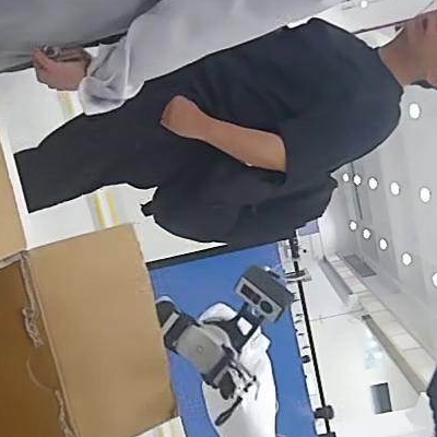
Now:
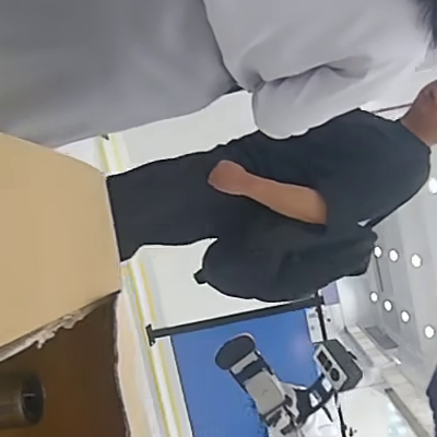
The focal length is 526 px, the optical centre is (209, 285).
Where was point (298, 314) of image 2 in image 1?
[270, 247]
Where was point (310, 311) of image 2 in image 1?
[283, 244]
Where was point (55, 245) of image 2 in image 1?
out of view
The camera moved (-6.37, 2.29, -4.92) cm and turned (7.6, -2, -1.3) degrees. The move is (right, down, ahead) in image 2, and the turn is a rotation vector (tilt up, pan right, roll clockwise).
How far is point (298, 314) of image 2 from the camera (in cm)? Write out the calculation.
Same point in image 1: (270, 247)
Lens distortion: small
With the camera's turn undone = (270, 247) rotated by (-7.6, 2, 1.3) degrees = (289, 318)
Disparity in x = 289 - 298 = -9 px, too small to triangulate
Depth ≈ 331.4 cm
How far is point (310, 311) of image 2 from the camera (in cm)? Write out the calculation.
Same point in image 1: (283, 244)
Lens distortion: small
With the camera's turn undone = (283, 244) rotated by (-7.6, 2, 1.3) degrees = (302, 316)
Disparity in x = 302 - 310 = -8 px, too small to triangulate
Depth ≈ 331.1 cm
